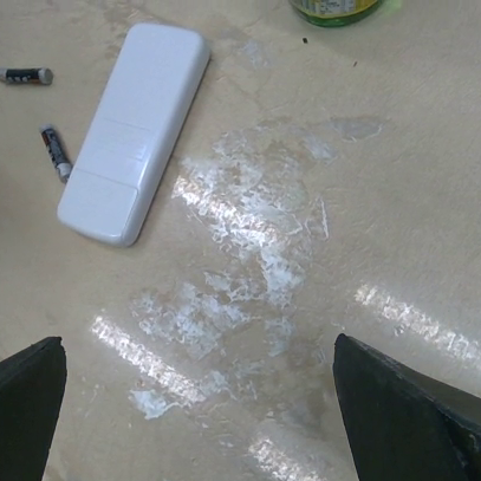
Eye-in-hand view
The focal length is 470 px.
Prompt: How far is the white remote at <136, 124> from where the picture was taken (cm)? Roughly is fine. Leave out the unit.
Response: 27

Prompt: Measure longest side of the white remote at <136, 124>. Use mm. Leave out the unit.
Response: 132

